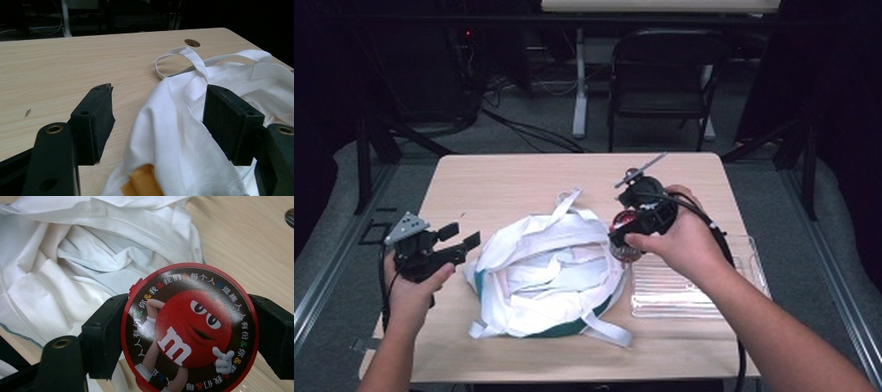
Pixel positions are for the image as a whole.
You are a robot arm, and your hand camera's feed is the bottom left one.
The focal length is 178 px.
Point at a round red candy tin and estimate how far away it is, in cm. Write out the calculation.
Pixel: (190, 328)
Edges: (122, 327), (258, 327)
Apparent span = 258 − 122 = 136 px
Physical span ≈ 6.1 cm
Distance = focal length × physical span / apparent span = 178 × 6.1 / 136 = 8.0 cm
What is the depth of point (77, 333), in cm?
24.5
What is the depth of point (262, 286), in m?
0.323
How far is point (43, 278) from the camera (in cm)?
27.7
